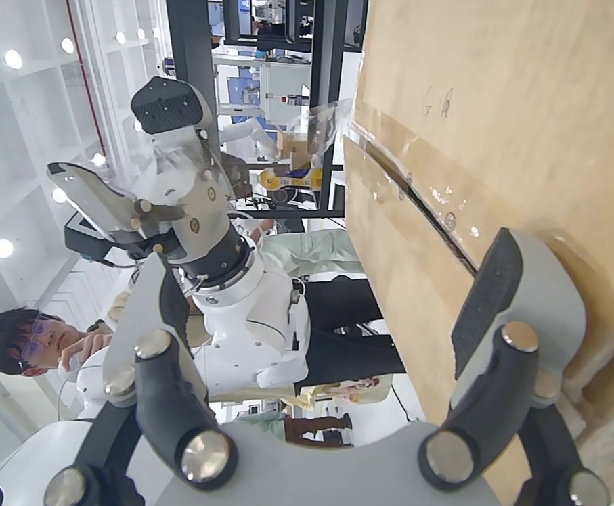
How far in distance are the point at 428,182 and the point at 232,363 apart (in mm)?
291

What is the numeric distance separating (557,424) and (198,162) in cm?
27.2

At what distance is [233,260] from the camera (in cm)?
30.3

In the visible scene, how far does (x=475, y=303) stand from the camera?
0.292ft

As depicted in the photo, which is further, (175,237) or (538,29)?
(175,237)

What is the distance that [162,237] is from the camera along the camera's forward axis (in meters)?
0.25

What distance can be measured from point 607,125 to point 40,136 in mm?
6302

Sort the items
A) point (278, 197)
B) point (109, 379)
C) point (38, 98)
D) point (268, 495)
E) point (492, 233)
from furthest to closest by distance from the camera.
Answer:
point (38, 98)
point (278, 197)
point (492, 233)
point (109, 379)
point (268, 495)

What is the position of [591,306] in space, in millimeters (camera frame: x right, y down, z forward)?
(72, 15, 77)

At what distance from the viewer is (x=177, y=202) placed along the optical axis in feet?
0.82

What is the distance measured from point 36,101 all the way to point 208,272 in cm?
614.3

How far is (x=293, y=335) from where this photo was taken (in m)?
0.38

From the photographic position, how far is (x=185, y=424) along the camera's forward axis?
6.9cm

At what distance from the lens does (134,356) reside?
0.281ft

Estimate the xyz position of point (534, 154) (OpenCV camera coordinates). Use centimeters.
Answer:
(7.3, -3.0, 9.6)

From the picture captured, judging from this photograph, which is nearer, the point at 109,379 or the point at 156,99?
the point at 109,379

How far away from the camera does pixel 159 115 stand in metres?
0.27

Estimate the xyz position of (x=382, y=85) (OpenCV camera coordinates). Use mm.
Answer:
(55, -122, 232)

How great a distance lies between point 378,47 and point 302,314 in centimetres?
28.6

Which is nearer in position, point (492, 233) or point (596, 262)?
point (596, 262)

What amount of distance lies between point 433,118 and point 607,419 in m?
0.14

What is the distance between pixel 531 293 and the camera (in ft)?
0.25

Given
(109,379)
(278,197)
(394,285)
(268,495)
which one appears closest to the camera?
(268,495)
